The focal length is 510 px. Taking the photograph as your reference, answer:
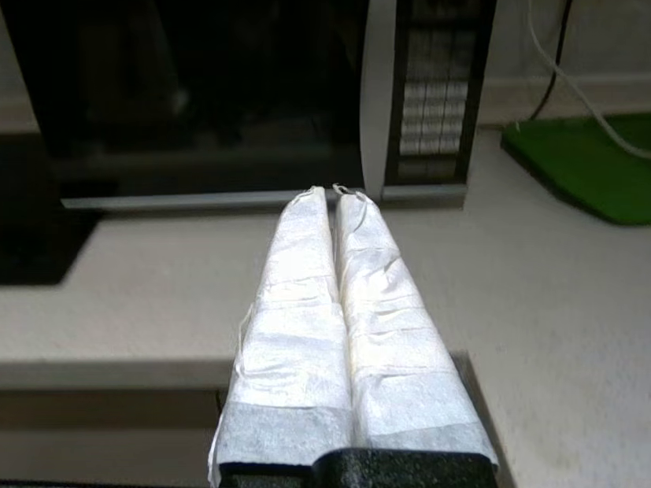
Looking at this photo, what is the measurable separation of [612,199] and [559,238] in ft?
0.394

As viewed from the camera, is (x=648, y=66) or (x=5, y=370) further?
(x=648, y=66)

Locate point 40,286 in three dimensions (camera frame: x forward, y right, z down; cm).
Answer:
(50.3, -29.8, 4.4)

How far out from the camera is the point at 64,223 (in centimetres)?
59.4

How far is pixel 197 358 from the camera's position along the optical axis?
0.436 meters

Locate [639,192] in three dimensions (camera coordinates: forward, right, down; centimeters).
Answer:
(64.9, 38.2, -6.4)

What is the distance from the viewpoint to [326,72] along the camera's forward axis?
51.7 cm

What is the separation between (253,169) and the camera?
0.578m

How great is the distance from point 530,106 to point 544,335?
0.559m

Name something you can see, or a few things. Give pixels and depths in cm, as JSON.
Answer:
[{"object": "microwave", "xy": [247, 75], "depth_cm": 51.3}]

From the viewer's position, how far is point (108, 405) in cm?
49.6

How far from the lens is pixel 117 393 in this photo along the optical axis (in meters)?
0.486

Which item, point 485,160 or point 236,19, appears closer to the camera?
point 236,19

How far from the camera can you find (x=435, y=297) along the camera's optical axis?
0.501 m

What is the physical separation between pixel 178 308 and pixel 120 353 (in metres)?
0.070

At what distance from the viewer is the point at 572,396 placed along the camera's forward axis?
0.416m

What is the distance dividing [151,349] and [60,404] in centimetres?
14.3
